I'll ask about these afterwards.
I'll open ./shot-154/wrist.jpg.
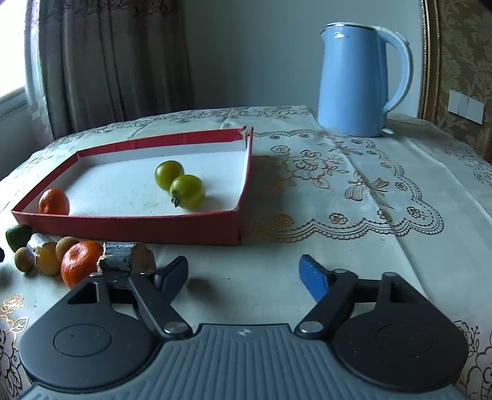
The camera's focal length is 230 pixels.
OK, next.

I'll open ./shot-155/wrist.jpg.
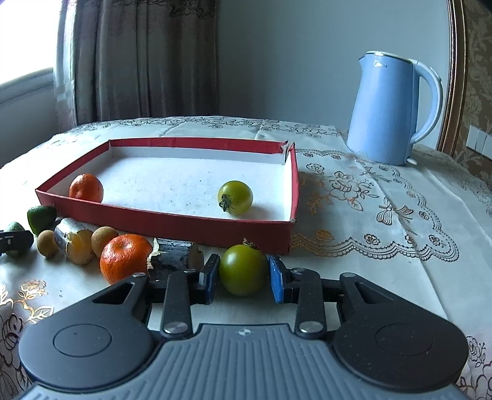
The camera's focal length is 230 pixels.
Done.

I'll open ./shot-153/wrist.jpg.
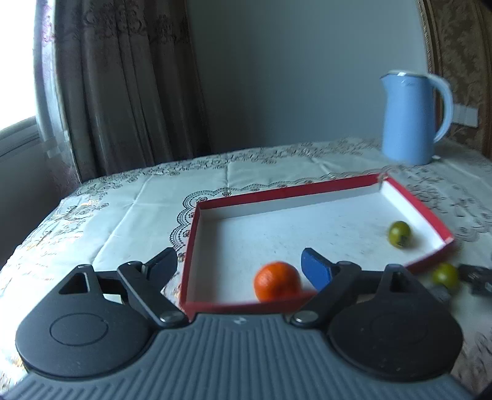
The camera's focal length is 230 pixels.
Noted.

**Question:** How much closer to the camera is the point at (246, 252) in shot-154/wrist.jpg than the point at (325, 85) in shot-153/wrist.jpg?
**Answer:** 83.6 cm

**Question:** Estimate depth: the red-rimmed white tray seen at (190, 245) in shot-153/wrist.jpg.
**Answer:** approximately 26.0 cm

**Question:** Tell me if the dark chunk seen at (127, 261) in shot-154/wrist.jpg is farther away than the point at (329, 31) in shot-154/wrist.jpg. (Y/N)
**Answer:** N

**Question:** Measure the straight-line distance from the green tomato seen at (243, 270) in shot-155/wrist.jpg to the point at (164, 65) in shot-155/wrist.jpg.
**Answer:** approximately 110.1 cm

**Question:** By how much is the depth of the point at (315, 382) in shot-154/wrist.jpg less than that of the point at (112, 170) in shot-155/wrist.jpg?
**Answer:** 28.3 cm

